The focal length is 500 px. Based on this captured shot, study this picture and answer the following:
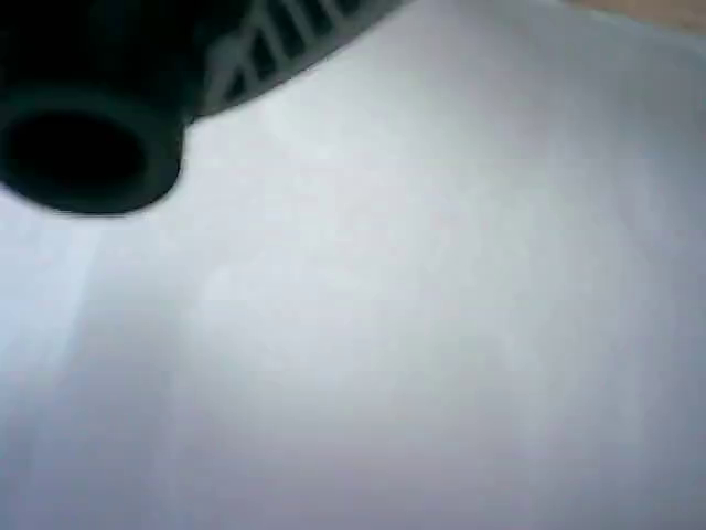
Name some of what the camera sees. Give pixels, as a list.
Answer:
- hollow-ended sleeve [89,155]

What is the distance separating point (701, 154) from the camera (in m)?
0.162
